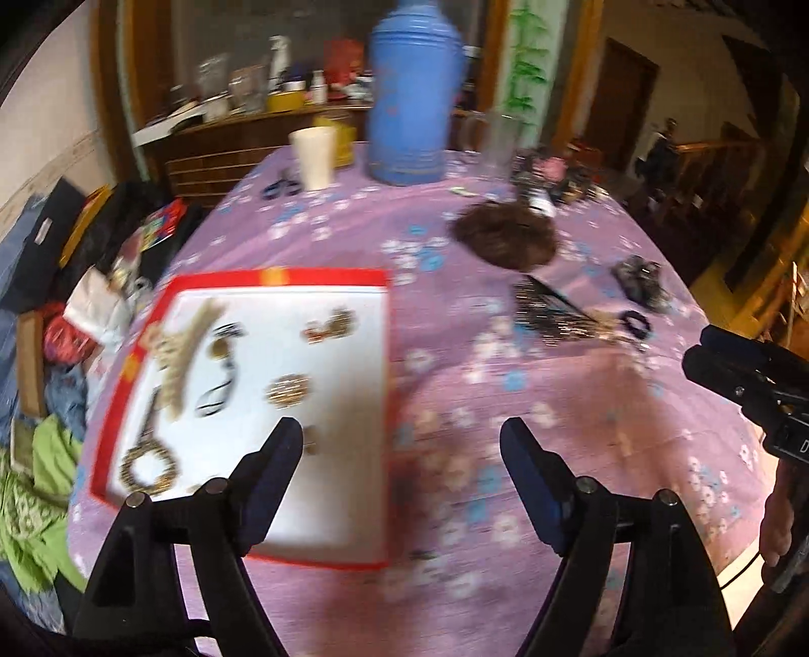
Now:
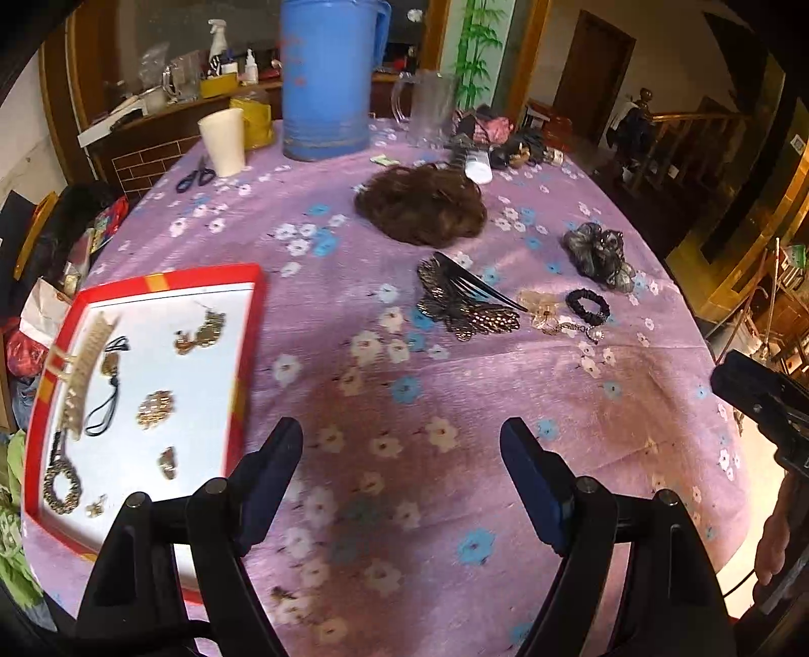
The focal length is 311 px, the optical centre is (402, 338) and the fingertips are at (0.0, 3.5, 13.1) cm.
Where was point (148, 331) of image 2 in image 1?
[267, 321]
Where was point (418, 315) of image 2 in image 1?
[516, 323]
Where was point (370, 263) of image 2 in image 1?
[474, 280]
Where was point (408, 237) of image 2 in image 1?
[500, 261]
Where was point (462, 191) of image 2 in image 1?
[542, 226]
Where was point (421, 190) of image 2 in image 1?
[513, 223]
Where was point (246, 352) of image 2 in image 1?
[392, 342]
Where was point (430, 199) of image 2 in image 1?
[519, 231]
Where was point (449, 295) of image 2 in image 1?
[543, 309]
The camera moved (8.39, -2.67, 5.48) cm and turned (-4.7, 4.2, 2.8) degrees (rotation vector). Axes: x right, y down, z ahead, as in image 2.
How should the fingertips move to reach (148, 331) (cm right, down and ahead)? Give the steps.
In image 1: (267, 321)
Lens distortion: too large to triangulate
Depth by eye ≈ 22.3 cm
Right of the camera ≈ -24.2 cm
Down from the camera ≈ -0.7 cm
Offset = (right, down, depth) − fingertips = (-24.2, -0.7, 22.3) − (0.0, 3.5, 13.1) = (-24.2, -4.2, 9.2) cm
Between the fingers? no
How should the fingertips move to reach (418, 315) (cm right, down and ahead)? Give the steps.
In image 1: (516, 323)
Lens distortion: too large to triangulate
Depth by eye ≈ 26.8 cm
Right of the camera = (x − centre x) × depth ÷ focal length = (418 − 402) × 26.8 ÷ 311 = 1.4 cm
Down from the camera = (y − centre y) × depth ÷ focal length = (315 − 338) × 26.8 ÷ 311 = -2.0 cm
Offset = (right, down, depth) − fingertips = (1.4, -2.0, 26.8) − (0.0, 3.5, 13.1) = (1.4, -5.5, 13.7) cm
Between the fingers? no
